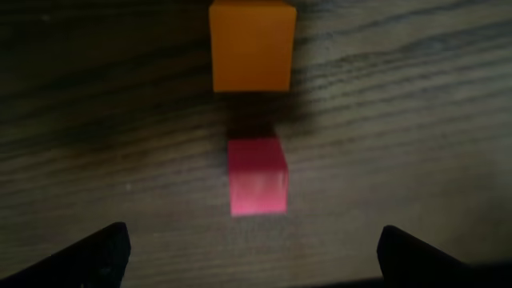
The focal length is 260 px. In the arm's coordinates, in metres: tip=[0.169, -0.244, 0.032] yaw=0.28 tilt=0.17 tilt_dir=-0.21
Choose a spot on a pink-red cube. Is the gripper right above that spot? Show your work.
Pink-red cube: pixel (256, 176)
Spot straight below the gripper: (246, 199)
Offset right in the picture ≈ 0.005 m
Offset up in the picture ≈ 0.012 m
Picture right, in the arm's axes = (cos(yaw), sin(yaw)) = (cos(0.28), sin(0.28)) = (0.961, 0.276)
Picture up, in the arm's axes = (-sin(yaw), cos(yaw)) = (-0.276, 0.961)
Move = offset right * picture right + offset up * picture up = 0.005 * (0.961, 0.276) + 0.012 * (-0.276, 0.961) = (0.001, 0.013) m
New position = tip + move = (0.169, -0.244) + (0.001, 0.013) = (0.170, -0.231) m
Distance to move = sqrt(0.001^2 + 0.013^2) = 0.013 m
Lined up (within 0.02 m)? 0.013 < 0.02, so yes
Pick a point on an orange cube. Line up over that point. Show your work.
Orange cube: pixel (251, 44)
Spot straight below the gripper: (246, 199)
Offset right in the picture ≈ 0.003 m
Offset up in the picture ≈ 0.066 m
Picture right, in the arm's axes = (cos(yaw), sin(yaw)) = (cos(0.28), sin(0.28)) = (0.961, 0.276)
Picture up, in the arm's axes = (-sin(yaw), cos(yaw)) = (-0.276, 0.961)
Move = offset right * picture right + offset up * picture up = 0.003 * (0.961, 0.276) + 0.066 * (-0.276, 0.961) = (-0.015, 0.064) m
New position = tip + move = (0.169, -0.244) + (-0.015, 0.064) = (0.154, -0.180) m
Distance to move = sqrt((-0.015)^2 + 0.064^2) = 0.066 m
Already lined up (within 0.02 m)? 0.066 >= 0.02, so no
